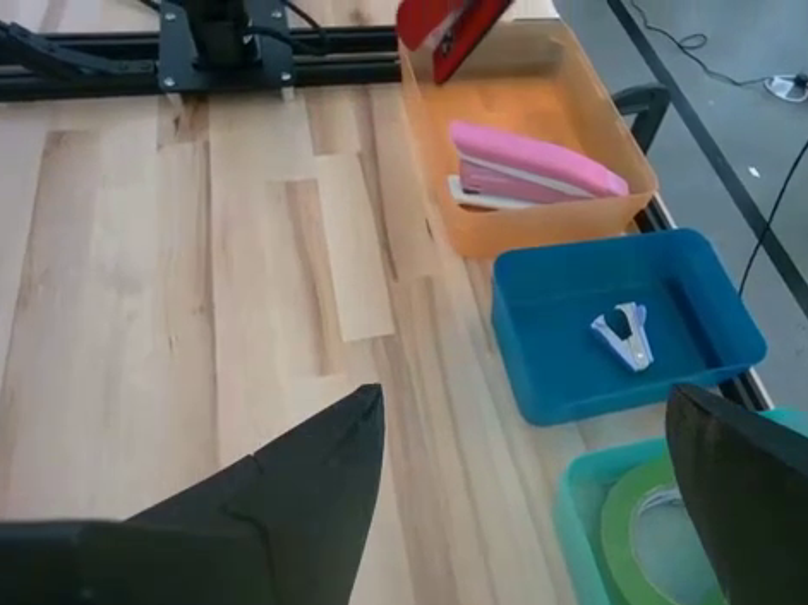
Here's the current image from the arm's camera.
Prompt: Looking at this photo, which side of the red stapler located at column 446, row 24 holds the green tape roll, right or left?
Response: right

Prompt: Looking at a see-through print of this image from behind, is the red stapler located at column 446, row 24 to the left or right of the green tape roll?
Response: right

